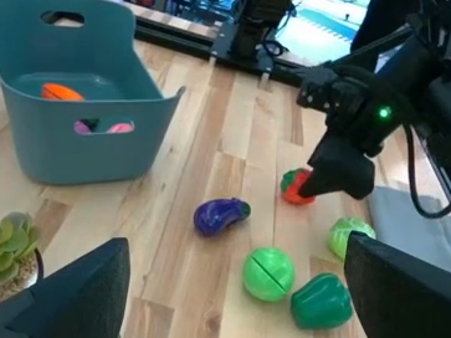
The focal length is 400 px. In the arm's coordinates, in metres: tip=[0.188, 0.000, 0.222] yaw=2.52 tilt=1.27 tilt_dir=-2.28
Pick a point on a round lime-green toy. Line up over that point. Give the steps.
Round lime-green toy: pixel (270, 270)
Spot straight below the gripper: below the picture
Gap right in the picture ≈ 0.110 m
Gap up in the picture ≈ 0.167 m
Picture right, in the arm's axes = (cos(yaw), sin(yaw)) = (cos(2.52), sin(2.52)) = (-0.813, 0.582)
Picture up, in the arm's axes = (-sin(yaw), cos(yaw)) = (-0.582, -0.813)
Move = gap right * picture right + gap up * picture up = 0.110 * (-0.813, 0.582) + 0.167 * (-0.582, -0.813) = (-0.187, -0.072) m
Goal = tip + move = (0.188, 0.000) + (-0.187, -0.072) = (0.001, -0.072) m
Length of the move = sqrt((-0.187)^2 + (-0.072)^2) = 0.200 m
Already lined up (within 0.02 m)? 0.200 >= 0.02, so no
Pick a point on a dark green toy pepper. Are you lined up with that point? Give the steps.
Dark green toy pepper: pixel (322, 311)
Spot straight below the gripper: below the picture
Gap right in the picture ≈ 0.161 m
Gap up in the picture ≈ 0.140 m
Picture right, in the arm's axes = (cos(yaw), sin(yaw)) = (cos(2.52), sin(2.52)) = (-0.813, 0.582)
Picture up, in the arm's axes = (-sin(yaw), cos(yaw)) = (-0.582, -0.813)
Move = gap right * picture right + gap up * picture up = 0.161 * (-0.813, 0.582) + 0.140 * (-0.582, -0.813) = (-0.212, -0.020) m
Goal = tip + move = (0.188, 0.000) + (-0.212, -0.020) = (-0.024, -0.020) m
Length of the move = sqrt((-0.212)^2 + (-0.020)^2) = 0.213 m
Lined up (within 0.02 m)? 0.213 >= 0.02, so no
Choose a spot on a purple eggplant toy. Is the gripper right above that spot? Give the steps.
Purple eggplant toy: pixel (220, 211)
Spot straight below the gripper: below the picture
Gap right in the picture ≈ 0.069 m
Gap up in the picture ≈ 0.247 m
Picture right, in the arm's axes = (cos(yaw), sin(yaw)) = (cos(2.52), sin(2.52)) = (-0.813, 0.582)
Picture up, in the arm's axes = (-sin(yaw), cos(yaw)) = (-0.582, -0.813)
Move = gap right * picture right + gap up * picture up = 0.069 * (-0.813, 0.582) + 0.247 * (-0.582, -0.813) = (-0.200, -0.161) m
Goal = tip + move = (0.188, 0.000) + (-0.200, -0.161) = (-0.012, -0.161) m
Length of the move = sqrt((-0.200)^2 + (-0.161)^2) = 0.257 m
Lined up (within 0.02 m)? 0.257 >= 0.02, so no
